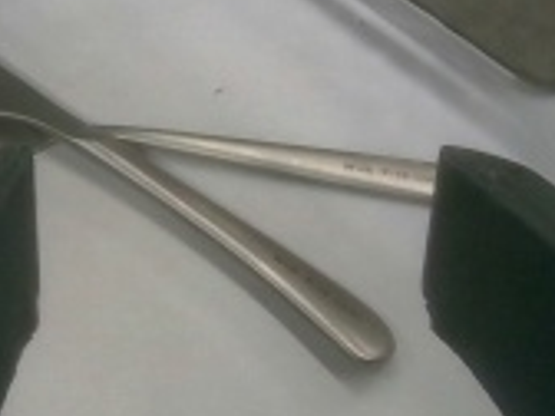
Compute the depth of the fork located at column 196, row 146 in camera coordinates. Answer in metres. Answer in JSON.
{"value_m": 0.223}
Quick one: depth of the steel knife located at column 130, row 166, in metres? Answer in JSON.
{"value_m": 0.217}
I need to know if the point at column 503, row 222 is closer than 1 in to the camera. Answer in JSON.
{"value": false}
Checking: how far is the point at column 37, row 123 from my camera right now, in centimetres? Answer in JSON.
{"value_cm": 22.2}
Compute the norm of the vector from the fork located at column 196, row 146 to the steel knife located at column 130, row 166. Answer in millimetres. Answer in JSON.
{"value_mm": 22}
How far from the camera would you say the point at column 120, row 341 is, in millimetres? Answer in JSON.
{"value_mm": 202}
